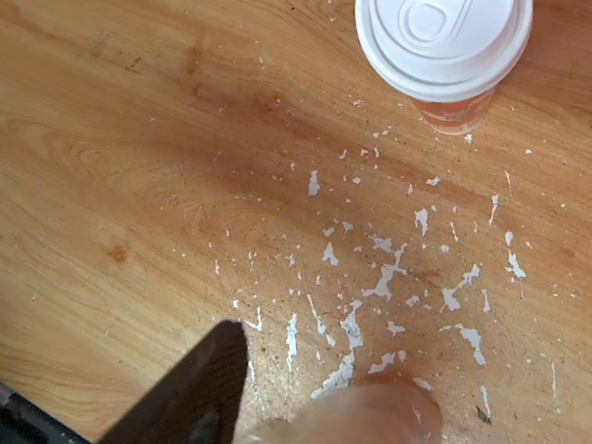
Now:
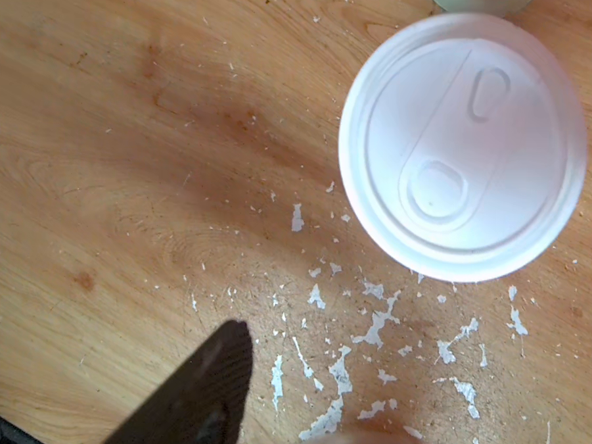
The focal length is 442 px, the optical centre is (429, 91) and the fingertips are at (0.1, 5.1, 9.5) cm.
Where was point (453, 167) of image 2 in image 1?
[437, 5]
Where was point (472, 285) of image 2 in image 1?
[472, 233]
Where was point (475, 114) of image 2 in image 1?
out of view
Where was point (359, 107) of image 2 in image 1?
out of view
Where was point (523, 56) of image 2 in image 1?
out of view
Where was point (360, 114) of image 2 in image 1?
out of view
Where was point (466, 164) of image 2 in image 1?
[446, 2]
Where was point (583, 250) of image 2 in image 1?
[569, 194]
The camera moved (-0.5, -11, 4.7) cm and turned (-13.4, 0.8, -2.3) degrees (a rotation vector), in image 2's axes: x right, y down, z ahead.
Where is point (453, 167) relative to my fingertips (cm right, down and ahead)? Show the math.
Same point in image 1: (437, 5)
Lens distortion: small
Corrected for the turn = (437, 5) rotated by (13.4, -0.8, 2.3) degrees = (437, -109)
Disparity in y = -109 - 167 = -276 px
Pixels from centre = -109 - 91 = -200 px
Depth = (focal length * move down - pixels from centre * move ahead) / disparity = (442 * (-11) - (-200) * 4.7) / (-276) = (-4862 - (-940)) / (-276) = -3922 / (-276) = 14.2 cm
Right of the camera = (x - centre x) * depth / focal length = (453 - 429) * 14.2 / 442 = 0.8 cm
Down from the camera = (y - centre y) * depth / focal length = (167 - 91) * 14.2 / 442 = 2.4 cm
Offset = (right, down, depth) - fingertips = (0.8, 2.4, 14.2) - (0.1, 5.1, 9.5) = (0.7, -2.7, 4.7) cm
Between the fingers? no
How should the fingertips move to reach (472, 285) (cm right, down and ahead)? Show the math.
Same point in image 1: (472, 233)
Lens distortion: small
Corrected for the turn = (472, 233) rotated by (13.4, -0.8, 2.3) degrees = (460, 126)
Disparity in y = 126 - 285 = -159 px
Pixels from centre = 126 - 91 = 35 px
Depth = (focal length * move down - pixels from centre * move ahead) / disparity = (442 * (-11) - 35 * 4.7) / (-159) = (-4862 - 164.5) / (-159) = -5026.5 / (-159) = 31.6 cm
Right of the camera: about 3.1 cm
Down from the camera: about 12.9 cm
Offset = (right, down, depth) - fingertips = (3.1, 12.9, 31.6) - (0.1, 5.1, 9.5) = (3.0, 7.8, 22.1) cm
Between the fingers? no
